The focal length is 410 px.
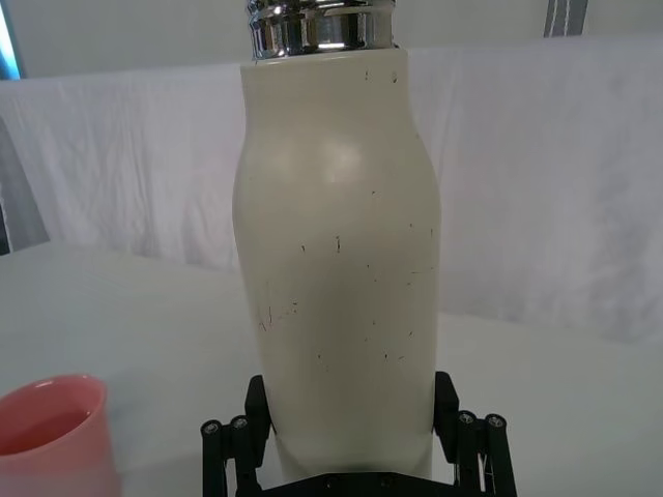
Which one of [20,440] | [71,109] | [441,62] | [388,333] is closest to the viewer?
[388,333]

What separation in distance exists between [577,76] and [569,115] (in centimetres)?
4.0

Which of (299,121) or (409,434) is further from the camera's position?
(409,434)

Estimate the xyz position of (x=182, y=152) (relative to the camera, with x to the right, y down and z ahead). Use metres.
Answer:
(-0.256, -0.172, 0.683)

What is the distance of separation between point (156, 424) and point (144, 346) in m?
0.138

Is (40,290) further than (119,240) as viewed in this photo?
No

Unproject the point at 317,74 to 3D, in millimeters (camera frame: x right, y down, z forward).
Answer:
(-4, -43, 97)

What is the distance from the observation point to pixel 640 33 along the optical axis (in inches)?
16.24

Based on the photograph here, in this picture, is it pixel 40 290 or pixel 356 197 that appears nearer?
pixel 356 197

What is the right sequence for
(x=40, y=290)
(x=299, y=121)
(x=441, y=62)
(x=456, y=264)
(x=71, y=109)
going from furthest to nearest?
(x=71, y=109)
(x=40, y=290)
(x=456, y=264)
(x=441, y=62)
(x=299, y=121)

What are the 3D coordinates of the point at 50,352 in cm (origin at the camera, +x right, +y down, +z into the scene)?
(-31.6, 10.8, 44.9)

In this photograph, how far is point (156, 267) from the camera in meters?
0.692

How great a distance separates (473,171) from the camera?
503mm

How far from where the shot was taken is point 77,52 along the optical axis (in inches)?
39.08

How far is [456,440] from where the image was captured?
0.474ft

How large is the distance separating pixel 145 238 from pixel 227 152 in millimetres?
275

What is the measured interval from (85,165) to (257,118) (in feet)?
2.751

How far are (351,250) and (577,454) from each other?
30.7 cm

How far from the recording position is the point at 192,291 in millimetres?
596

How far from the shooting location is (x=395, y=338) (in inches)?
4.87

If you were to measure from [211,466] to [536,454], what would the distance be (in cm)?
27.3

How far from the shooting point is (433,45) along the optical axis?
0.672m

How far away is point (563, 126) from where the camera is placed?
452 mm
